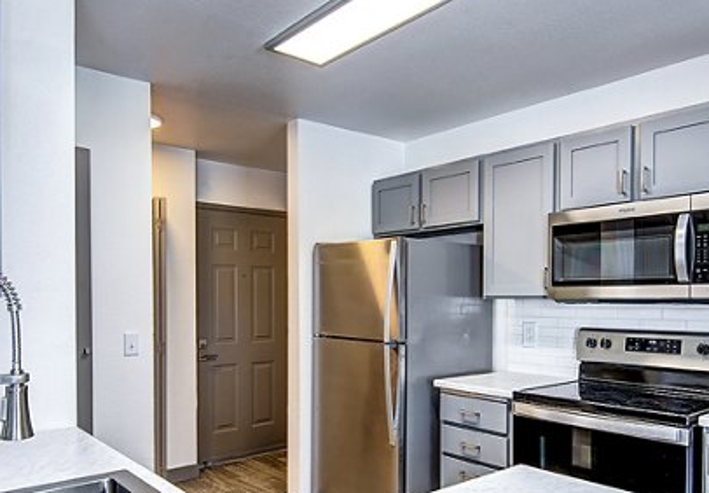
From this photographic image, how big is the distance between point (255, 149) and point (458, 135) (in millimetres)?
1477

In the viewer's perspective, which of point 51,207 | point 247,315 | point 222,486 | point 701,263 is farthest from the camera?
point 247,315

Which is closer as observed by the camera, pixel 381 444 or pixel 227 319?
pixel 381 444

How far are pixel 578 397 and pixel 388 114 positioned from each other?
6.19 ft

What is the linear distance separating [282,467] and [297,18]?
3.40m

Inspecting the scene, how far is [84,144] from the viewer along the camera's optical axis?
274cm

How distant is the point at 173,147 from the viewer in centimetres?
436

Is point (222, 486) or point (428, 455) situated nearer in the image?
point (428, 455)

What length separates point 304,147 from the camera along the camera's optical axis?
3.66 meters

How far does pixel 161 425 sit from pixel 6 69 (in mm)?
2874

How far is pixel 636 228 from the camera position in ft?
8.29

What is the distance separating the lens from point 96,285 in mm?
2740

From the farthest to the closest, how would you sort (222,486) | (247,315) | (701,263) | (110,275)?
1. (247,315)
2. (222,486)
3. (110,275)
4. (701,263)

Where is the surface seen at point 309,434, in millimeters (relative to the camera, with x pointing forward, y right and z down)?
(3543, -269, 1139)

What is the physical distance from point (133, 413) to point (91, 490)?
5.03ft

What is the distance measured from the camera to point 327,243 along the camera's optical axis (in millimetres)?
3521

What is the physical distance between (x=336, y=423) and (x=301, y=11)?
2187 mm

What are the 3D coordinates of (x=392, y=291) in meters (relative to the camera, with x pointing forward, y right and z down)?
(3.05, 0.19, 0.23)

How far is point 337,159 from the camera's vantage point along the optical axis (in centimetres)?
381

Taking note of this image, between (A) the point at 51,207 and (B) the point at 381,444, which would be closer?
(A) the point at 51,207

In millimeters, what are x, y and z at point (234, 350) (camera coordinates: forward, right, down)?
(4745, -956, 837)

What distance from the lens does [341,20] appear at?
7.46 feet

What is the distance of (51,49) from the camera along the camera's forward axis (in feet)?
6.51
